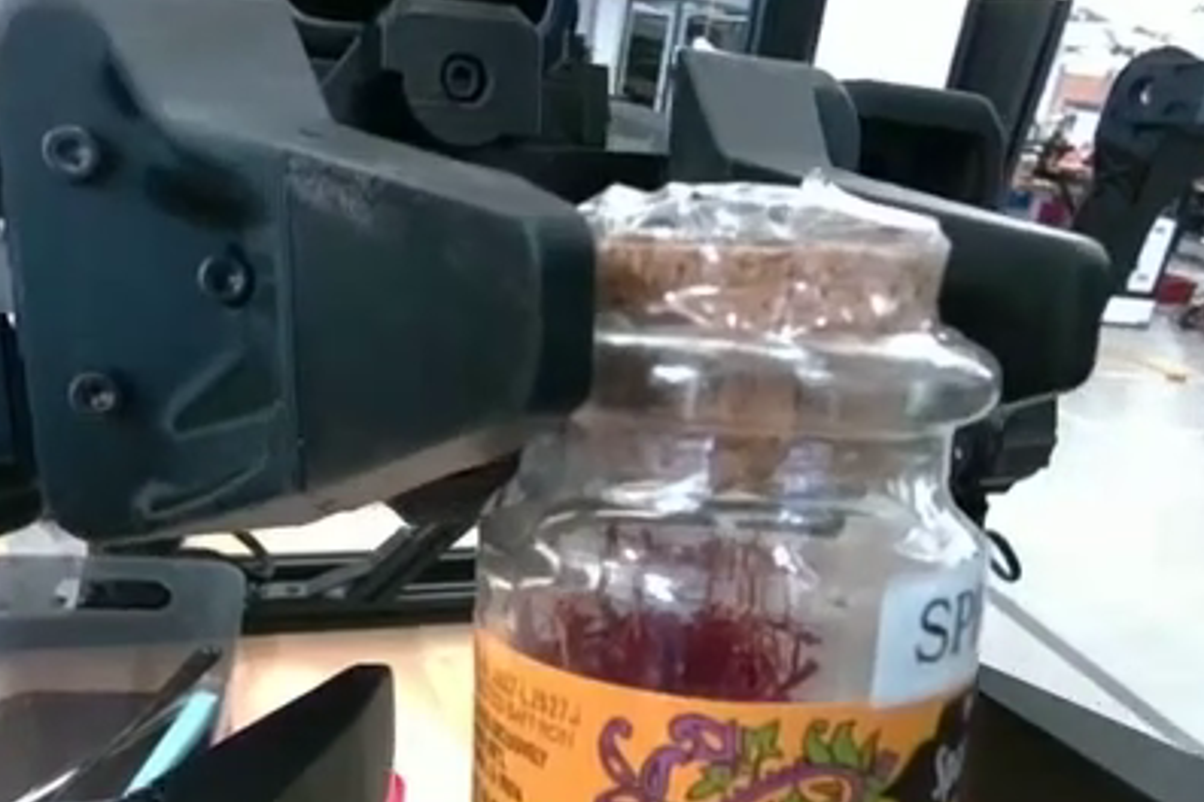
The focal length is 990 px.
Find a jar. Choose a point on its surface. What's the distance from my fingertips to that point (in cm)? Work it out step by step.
Where the fingertips would meet: at (665, 700), depth ≈ 11.0 cm
Jar: at (731, 548), depth ≈ 6.8 cm
Ahead = object depth - fingertip depth = 6.8 - 11.0 = -4.2 cm
Right of the fingertips ≈ 0.1 cm
Down from the fingertips ≈ -1.8 cm
Distance = sqrt(ahead^2 + right^2 + down^2) = sqrt((-4.2)^2 + 0.1^2 + (-1.8)^2) = 4.6 cm
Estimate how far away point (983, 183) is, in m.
0.162
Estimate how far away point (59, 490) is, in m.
0.100
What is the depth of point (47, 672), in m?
0.555
